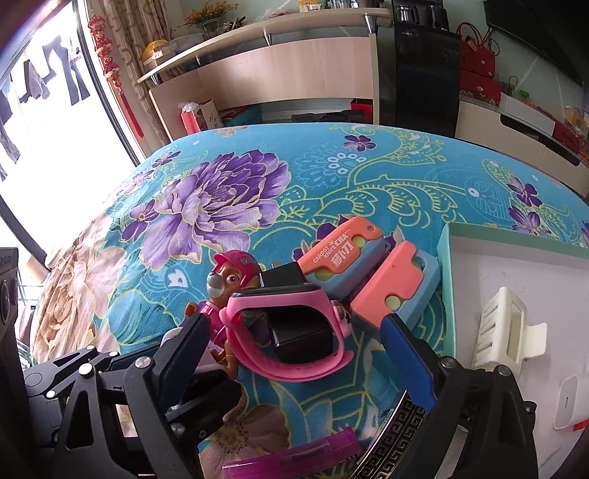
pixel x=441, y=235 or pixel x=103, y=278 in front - Pixel x=441, y=235.
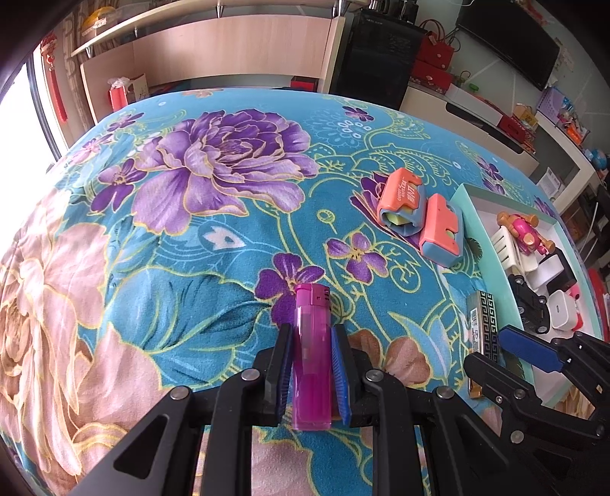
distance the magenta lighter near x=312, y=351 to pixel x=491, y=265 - 16.4 cm.
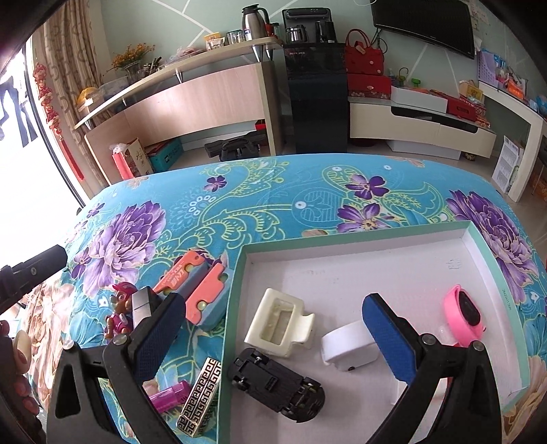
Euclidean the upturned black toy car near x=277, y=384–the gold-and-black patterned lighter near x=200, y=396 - 6.8 cm.
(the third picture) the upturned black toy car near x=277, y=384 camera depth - 12.3 cm.
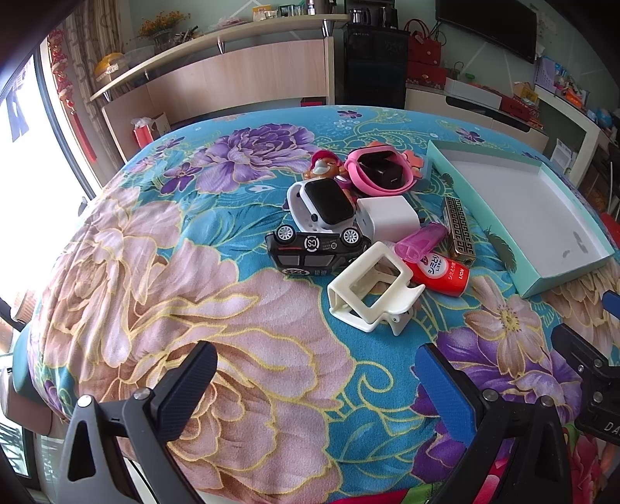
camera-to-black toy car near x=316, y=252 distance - 15.5 cm.
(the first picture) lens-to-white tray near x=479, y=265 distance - 13.8 cm.
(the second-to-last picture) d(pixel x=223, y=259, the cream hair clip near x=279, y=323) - 11.8 cm.
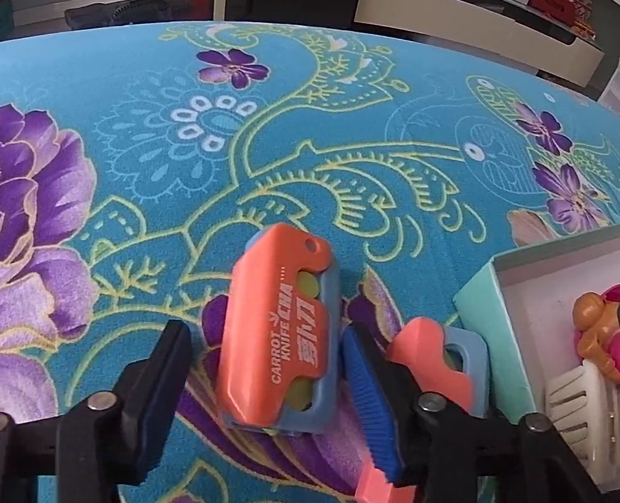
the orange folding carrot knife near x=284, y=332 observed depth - 11.2 cm.
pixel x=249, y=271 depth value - 12.3 cm.
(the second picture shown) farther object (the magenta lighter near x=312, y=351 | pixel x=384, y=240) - Pixel x=384, y=240.
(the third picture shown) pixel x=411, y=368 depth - 5.3 cm.
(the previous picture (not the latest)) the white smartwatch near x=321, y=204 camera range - 16.1 cm.
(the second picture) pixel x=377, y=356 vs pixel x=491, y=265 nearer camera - Pixel x=377, y=356.
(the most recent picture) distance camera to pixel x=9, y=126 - 15.5 cm.
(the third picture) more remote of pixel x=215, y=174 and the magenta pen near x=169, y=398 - Pixel x=215, y=174.
